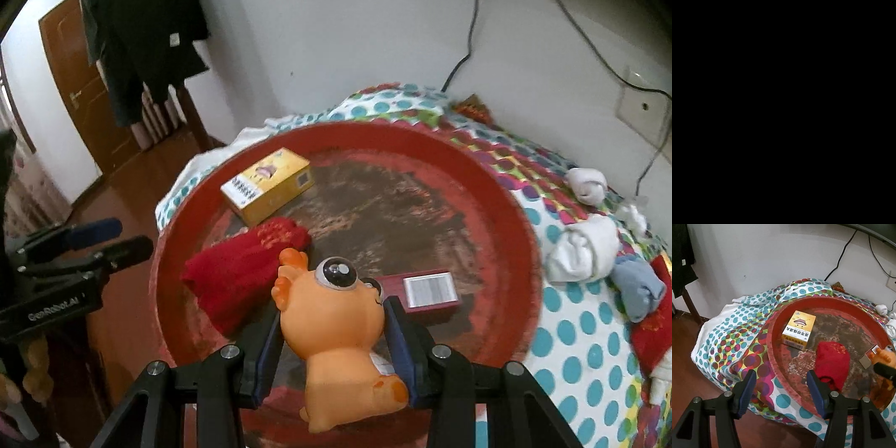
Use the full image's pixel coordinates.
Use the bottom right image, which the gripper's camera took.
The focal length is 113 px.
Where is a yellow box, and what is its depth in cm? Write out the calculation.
Location: (798, 330)
Edges: (786, 325), (810, 333)
Span in pixels = √((810 − 786)² + (333 − 325)²) = 25 px
True span ≈ 5.1 cm
Distance = focal length × true span / span in pixels = 113 × 5.1 / 25 = 23.1 cm
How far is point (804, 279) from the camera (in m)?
0.408
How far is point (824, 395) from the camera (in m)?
0.072
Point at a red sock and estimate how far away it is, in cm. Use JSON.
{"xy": [833, 361], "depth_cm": 15.3}
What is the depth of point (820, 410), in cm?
6.7
